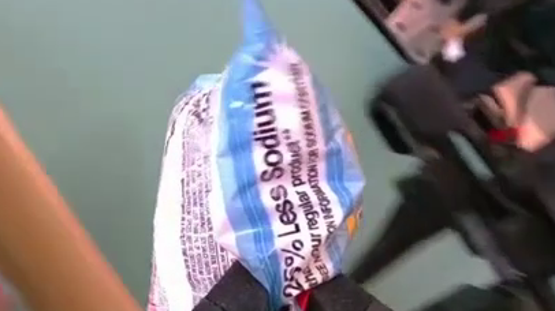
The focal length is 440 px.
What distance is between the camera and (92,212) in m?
0.205

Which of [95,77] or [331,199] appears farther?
[95,77]

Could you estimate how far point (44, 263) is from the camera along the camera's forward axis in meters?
0.150

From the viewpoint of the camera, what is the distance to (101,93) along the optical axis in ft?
0.762

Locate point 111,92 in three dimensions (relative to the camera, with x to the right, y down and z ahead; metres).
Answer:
(-0.091, -0.035, 0.236)

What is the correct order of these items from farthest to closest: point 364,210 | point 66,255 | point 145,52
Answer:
point 364,210, point 145,52, point 66,255

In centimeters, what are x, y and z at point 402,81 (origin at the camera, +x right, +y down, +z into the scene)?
(5.5, -3.3, 20.8)

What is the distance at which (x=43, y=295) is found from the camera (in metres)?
0.157

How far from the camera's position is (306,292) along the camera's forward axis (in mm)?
79

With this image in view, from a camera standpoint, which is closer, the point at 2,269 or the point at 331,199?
the point at 331,199

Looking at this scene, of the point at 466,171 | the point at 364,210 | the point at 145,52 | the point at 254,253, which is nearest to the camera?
the point at 254,253

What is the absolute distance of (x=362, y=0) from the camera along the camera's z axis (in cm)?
42.3

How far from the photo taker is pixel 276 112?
0.312ft

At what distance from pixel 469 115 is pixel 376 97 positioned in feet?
0.145

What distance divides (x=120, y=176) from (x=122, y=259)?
0.043m

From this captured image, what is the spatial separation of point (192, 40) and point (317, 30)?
124 mm

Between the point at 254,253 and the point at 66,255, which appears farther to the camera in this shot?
the point at 66,255

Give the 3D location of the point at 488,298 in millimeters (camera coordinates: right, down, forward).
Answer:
(98, 67, 211)

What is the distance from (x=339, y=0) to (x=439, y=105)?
9.11 inches

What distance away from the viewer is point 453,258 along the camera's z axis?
14.42 inches

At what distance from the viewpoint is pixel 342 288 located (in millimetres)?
79

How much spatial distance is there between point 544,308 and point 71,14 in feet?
0.896

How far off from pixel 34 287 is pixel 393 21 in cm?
37.8
